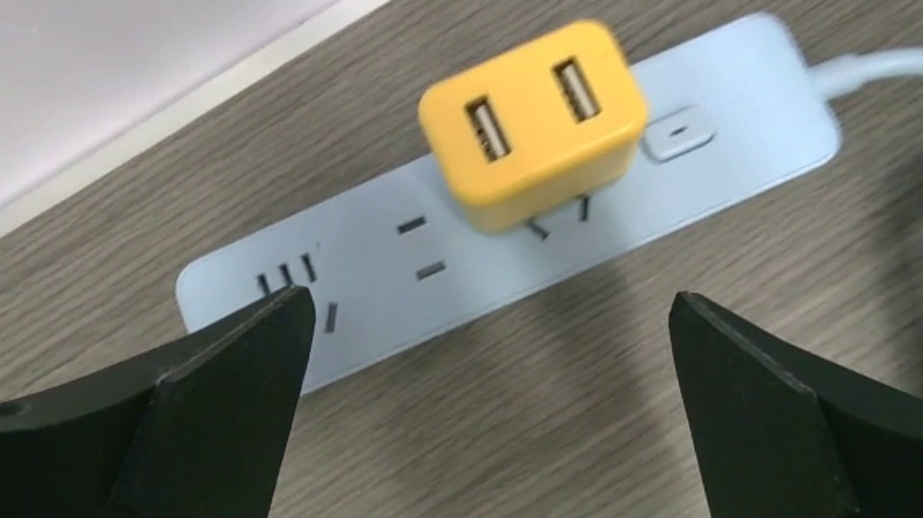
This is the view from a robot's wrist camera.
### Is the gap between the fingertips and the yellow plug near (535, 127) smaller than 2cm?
no

